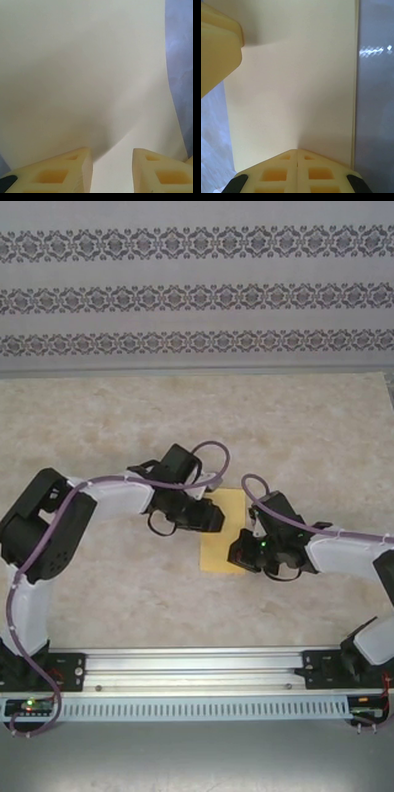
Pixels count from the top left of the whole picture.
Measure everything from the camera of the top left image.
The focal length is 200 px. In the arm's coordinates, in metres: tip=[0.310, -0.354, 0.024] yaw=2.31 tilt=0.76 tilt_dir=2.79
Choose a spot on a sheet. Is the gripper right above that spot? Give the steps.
Sheet: pixel (69, 64)
Spot straight below the gripper: (101, 151)
Offset right in the picture ≈ -0.018 m
Offset up in the picture ≈ 0.044 m
Picture right, in the arm's axes = (cos(yaw), sin(yaw)) = (cos(2.31), sin(2.31)) = (-0.674, 0.739)
Picture up, in the arm's axes = (-sin(yaw), cos(yaw)) = (-0.739, -0.674)
Move = offset right × picture right + offset up × picture up = -0.018 × (-0.674, 0.739) + 0.044 × (-0.739, -0.674) = (-0.020, -0.043) m
New position = tip + move = (0.310, -0.354) + (-0.020, -0.043) = (0.290, -0.397) m
Length of the move = √((-0.020)² + (-0.043)²) = 0.047 m
Lined up (within 0.02 m)? 0.047 ≥ 0.02, so no
